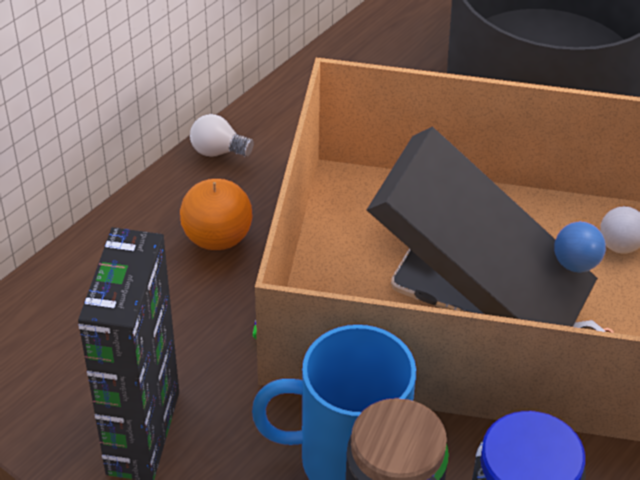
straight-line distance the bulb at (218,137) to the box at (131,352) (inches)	14.5
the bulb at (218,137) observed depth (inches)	50.6
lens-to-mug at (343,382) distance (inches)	42.7
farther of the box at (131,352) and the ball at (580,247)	ball
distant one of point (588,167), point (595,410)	point (588,167)
